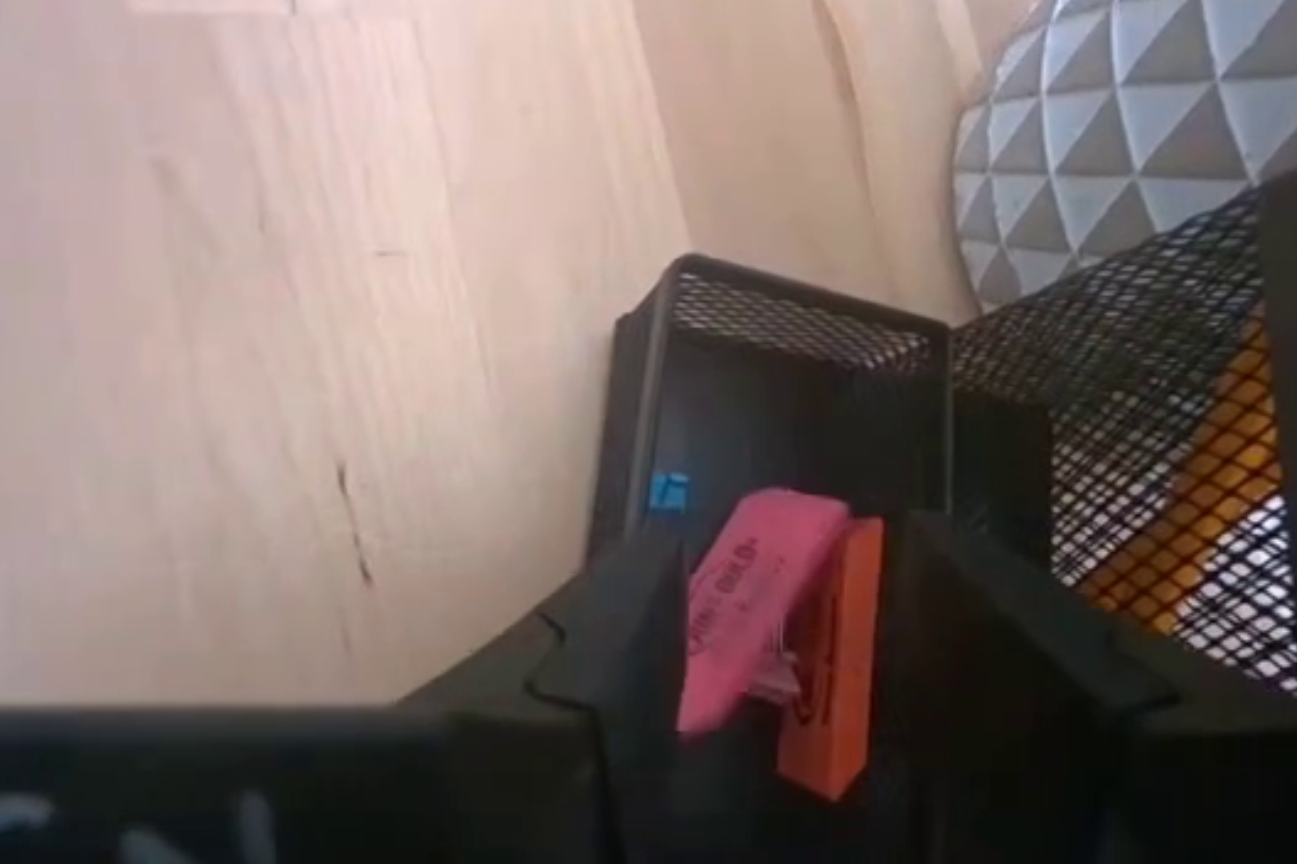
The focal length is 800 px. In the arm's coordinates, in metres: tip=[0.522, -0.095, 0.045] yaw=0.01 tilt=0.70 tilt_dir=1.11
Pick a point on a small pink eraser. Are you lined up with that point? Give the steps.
Small pink eraser: at (783, 532)
Going straight down, the gripper lands at: (682, 579)
Gap right in the picture ≈ 0.017 m
Gap up in the picture ≈ 0.009 m
Picture right, in the arm's axes = (cos(yaw), sin(yaw)) = (cos(0.01), sin(0.01)) = (1.000, 0.010)
Picture up, in the arm's axes = (-sin(yaw), cos(yaw)) = (-0.010, 1.000)
Move = gap right × picture right + gap up × picture up = 0.017 × (1.000, 0.010) + 0.009 × (-0.010, 1.000) = (0.017, 0.009) m
New position = tip + move = (0.522, -0.095) + (0.017, 0.009) = (0.539, -0.086) m
Distance to move = √(0.017² + 0.009²) = 0.019 m
Lined up (within 0.02 m)? 0.019 < 0.02, so yes
